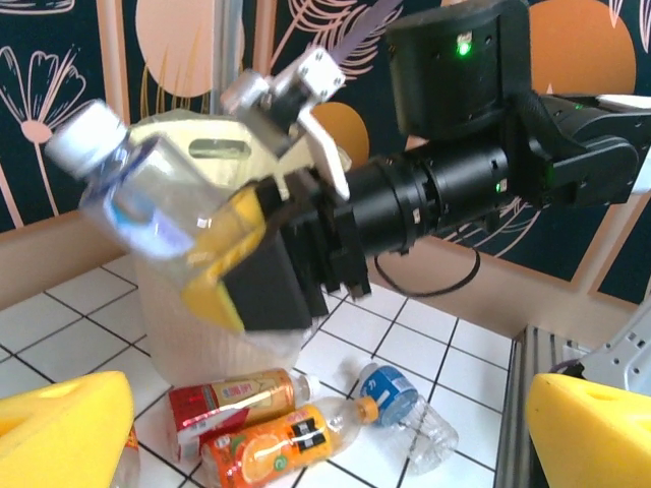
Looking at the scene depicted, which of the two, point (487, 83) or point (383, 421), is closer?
point (487, 83)

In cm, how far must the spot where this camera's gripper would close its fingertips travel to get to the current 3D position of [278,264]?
11.0

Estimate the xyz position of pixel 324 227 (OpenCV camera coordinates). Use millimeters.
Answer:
(1, -10, 208)

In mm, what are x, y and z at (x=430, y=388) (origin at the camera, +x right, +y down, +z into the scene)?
(157, 209, 588)

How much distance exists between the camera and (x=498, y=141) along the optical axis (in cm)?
23.8

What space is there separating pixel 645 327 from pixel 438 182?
32.3cm

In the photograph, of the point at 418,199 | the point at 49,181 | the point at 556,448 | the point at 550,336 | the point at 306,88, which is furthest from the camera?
the point at 550,336

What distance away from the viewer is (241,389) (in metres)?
0.45

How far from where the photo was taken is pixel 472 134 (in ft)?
0.79

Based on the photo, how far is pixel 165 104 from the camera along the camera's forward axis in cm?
75.2

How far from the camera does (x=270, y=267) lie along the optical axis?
198 mm

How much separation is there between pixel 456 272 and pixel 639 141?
0.58m

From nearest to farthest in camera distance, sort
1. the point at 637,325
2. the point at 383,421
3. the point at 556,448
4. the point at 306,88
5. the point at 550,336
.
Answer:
the point at 556,448 < the point at 306,88 < the point at 637,325 < the point at 383,421 < the point at 550,336

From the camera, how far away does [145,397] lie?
500 mm

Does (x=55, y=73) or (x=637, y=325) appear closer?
(x=637, y=325)

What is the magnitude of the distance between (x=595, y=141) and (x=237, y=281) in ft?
0.69

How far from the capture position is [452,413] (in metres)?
0.55

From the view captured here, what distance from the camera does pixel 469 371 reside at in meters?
0.63

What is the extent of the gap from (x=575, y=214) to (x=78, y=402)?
30.03 inches

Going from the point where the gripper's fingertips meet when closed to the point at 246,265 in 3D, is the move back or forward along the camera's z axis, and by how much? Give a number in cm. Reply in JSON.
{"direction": "forward", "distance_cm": 10.1}

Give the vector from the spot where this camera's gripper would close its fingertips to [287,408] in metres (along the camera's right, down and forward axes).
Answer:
(-0.044, 0.155, 0.374)

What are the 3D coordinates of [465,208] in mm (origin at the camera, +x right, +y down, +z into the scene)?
(85, -22, 241)

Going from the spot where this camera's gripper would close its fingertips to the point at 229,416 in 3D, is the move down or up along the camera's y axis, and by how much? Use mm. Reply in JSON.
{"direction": "down", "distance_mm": 148}

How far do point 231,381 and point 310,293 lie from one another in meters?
0.30

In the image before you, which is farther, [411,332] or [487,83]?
[411,332]

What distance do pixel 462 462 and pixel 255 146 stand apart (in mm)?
502

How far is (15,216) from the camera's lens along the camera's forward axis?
1.891ft
